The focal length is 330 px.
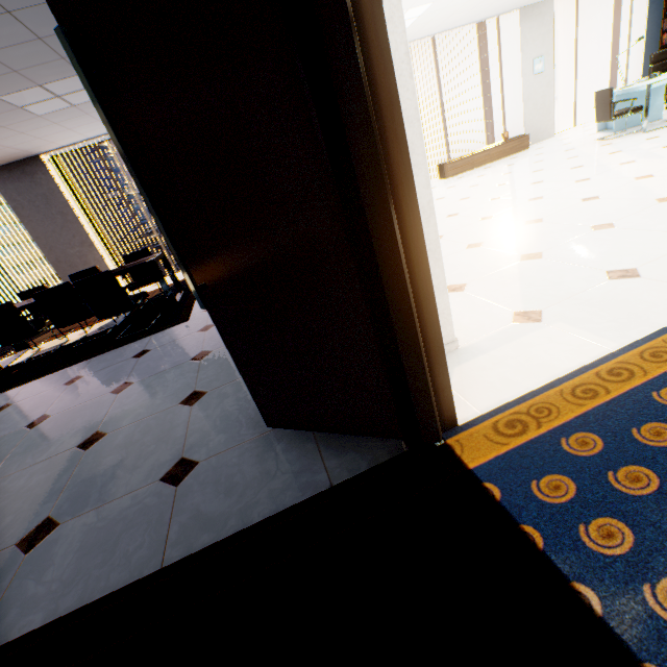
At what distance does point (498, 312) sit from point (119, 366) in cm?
370

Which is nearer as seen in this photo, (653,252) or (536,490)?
(536,490)

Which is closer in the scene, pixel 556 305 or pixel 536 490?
pixel 536 490

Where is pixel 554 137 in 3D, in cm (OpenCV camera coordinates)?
(611, -542, 920)

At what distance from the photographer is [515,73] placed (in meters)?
8.59

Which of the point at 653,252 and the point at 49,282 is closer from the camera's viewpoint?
the point at 653,252

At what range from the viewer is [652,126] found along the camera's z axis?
629 cm

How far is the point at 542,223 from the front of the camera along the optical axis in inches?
138

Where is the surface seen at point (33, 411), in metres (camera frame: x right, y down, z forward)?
(-2.88, 0.75, 3.21)

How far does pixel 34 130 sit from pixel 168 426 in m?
6.07

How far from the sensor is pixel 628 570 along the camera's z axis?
0.90m

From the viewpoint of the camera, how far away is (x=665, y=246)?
2.35 m

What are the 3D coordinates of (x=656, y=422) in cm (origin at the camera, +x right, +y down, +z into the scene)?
(120, 33, 124)

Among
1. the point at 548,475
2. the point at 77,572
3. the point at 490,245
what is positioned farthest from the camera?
the point at 490,245

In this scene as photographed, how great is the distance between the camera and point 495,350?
6.26 ft

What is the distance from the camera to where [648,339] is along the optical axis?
5.31ft

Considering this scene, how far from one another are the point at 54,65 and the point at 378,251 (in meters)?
4.92

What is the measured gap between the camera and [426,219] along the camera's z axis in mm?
1686

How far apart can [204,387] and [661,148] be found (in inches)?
265

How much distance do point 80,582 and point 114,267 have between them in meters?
7.92

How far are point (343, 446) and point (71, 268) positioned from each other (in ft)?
27.3

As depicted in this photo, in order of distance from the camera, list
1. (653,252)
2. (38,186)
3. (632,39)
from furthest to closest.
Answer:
1. (632,39)
2. (38,186)
3. (653,252)

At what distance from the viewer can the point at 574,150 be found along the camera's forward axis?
6.56 metres
